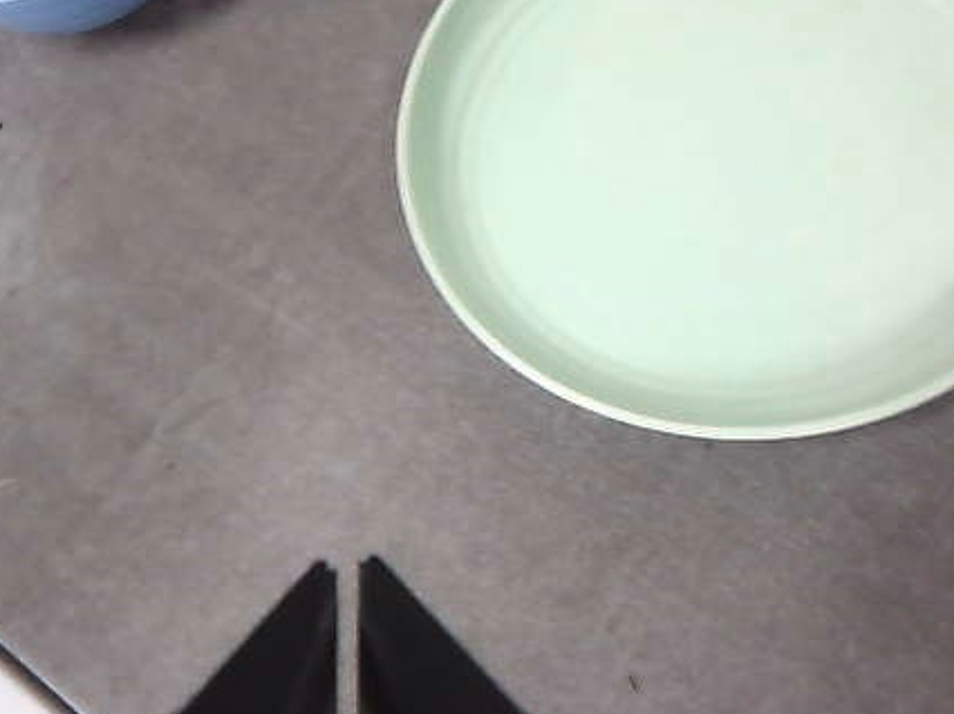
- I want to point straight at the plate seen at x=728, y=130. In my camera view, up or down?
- Up
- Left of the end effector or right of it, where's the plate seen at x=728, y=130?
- Right
